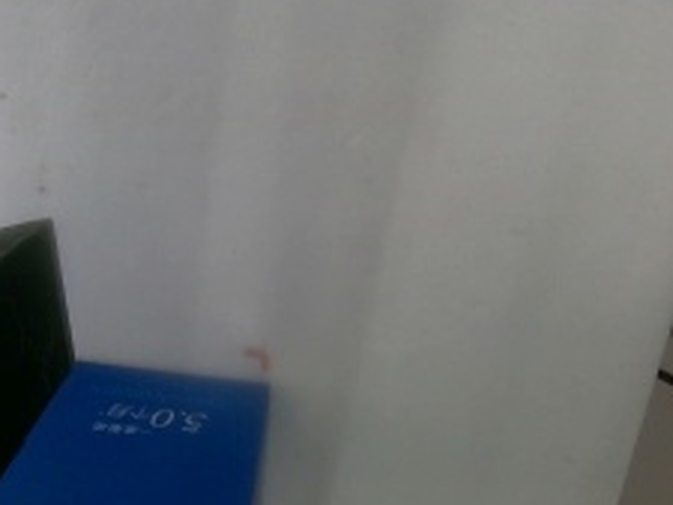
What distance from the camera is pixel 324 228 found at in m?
0.219

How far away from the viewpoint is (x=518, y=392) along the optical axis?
243 mm

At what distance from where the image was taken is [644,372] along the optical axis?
9.49 inches

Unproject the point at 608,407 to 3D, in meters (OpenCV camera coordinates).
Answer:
(0.101, 0.058, 0.246)

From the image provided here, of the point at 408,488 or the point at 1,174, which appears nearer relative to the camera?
the point at 1,174

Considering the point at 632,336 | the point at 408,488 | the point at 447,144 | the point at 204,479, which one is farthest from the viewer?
the point at 408,488

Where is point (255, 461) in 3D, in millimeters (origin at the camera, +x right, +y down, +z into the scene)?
(-25, 64, 200)

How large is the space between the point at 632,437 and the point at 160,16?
0.743 feet

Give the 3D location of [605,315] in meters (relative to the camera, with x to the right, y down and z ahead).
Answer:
(0.095, 0.022, 0.232)

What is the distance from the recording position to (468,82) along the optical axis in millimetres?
202

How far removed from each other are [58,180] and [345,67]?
10.1 centimetres

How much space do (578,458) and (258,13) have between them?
201 mm

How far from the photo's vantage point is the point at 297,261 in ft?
0.731

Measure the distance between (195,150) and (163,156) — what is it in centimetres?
1.1

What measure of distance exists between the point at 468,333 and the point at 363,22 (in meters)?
0.113

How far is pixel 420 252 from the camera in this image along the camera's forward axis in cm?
22.2

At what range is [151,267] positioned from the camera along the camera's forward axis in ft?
0.732

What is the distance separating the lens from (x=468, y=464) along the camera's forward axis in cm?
25.5

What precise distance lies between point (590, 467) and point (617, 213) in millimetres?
103

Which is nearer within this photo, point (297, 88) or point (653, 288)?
point (297, 88)

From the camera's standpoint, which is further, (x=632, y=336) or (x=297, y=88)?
(x=632, y=336)

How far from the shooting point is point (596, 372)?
9.48 inches

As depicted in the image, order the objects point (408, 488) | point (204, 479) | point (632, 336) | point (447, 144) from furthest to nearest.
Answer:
point (408, 488) > point (632, 336) > point (447, 144) > point (204, 479)
